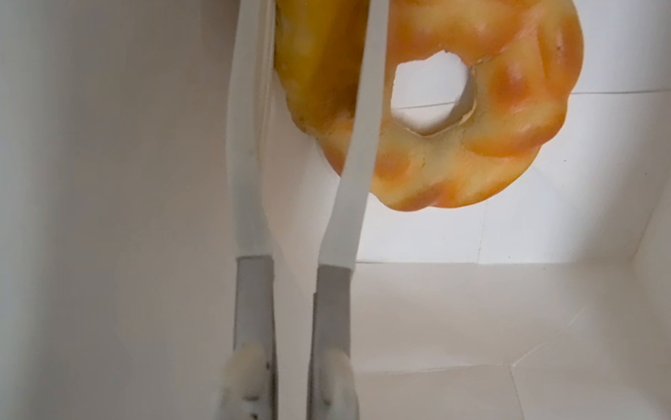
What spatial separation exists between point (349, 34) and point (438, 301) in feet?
0.48

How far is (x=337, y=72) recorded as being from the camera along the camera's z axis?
0.514ft

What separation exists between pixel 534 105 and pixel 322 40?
0.09 m

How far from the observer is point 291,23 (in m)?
0.14

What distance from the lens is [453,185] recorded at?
20.3 centimetres

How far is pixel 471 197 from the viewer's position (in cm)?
20.6

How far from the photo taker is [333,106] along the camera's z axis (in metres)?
0.16

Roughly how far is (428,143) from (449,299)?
8.8 cm

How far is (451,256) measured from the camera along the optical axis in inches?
10.24

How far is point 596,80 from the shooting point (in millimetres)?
211

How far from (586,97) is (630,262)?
9.2 cm

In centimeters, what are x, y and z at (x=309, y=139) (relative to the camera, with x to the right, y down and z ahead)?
(-1.2, -2.7, 19.8)

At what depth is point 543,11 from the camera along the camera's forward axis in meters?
0.18

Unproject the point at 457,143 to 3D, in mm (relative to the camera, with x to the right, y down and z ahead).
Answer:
(48, -24, 199)

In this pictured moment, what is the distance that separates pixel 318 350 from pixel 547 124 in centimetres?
14.8

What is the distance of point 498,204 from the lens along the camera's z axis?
0.24 meters

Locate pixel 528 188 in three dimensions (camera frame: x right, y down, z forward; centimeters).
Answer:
(9.1, -0.8, 23.8)
